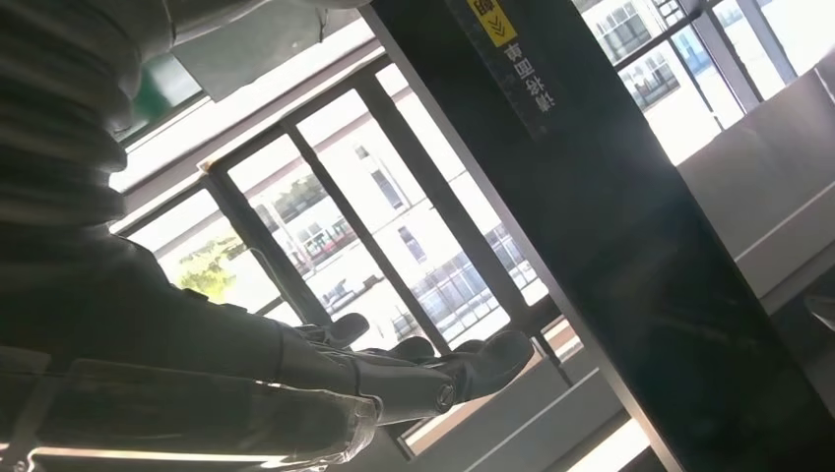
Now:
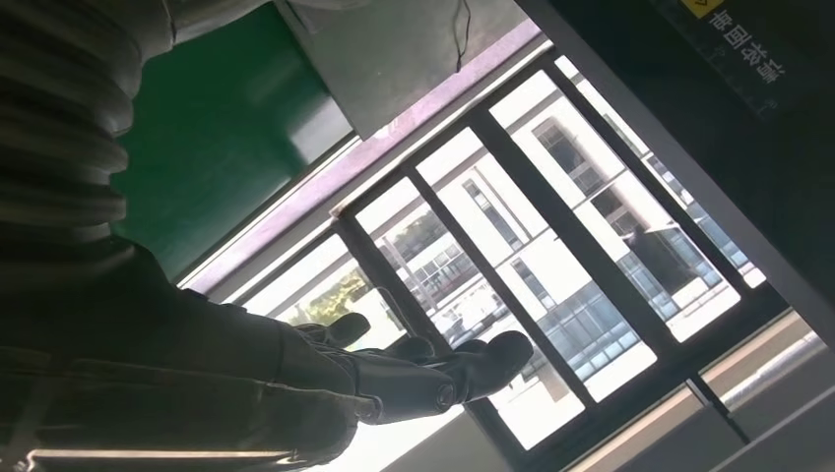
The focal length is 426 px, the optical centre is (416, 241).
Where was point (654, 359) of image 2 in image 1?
[508, 320]
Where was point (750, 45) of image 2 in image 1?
[533, 78]
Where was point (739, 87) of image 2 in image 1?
[522, 111]
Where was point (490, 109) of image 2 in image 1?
[377, 74]
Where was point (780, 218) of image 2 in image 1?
[538, 225]
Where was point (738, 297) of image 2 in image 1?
hidden
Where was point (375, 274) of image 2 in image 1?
[248, 235]
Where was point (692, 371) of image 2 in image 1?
[536, 330]
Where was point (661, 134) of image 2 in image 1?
[459, 143]
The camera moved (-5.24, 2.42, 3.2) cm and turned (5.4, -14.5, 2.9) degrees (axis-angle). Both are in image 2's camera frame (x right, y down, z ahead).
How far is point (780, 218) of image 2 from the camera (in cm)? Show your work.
Same point in image 1: (538, 225)
Lens distortion: small
Without the rotation = (538, 225) rotated by (-5.4, 14.5, -2.9) degrees = (667, 256)
Parallax in x = 667 - 780 = -113 px
Pixels from centre = 667 - 416 = 251 px
Depth = (focal length * move right - pixels from centre * move ahead) / parallax = (426 * (-5.24) - 251 * 3.2) / (-113) = (-2232.24 - 803.2) / (-113) = -3035.44 / (-113) = 26.9 cm
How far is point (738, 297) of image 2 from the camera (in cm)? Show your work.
Same point in image 1: hidden, so can't triangulate
Estimated depth: about 165.5 cm
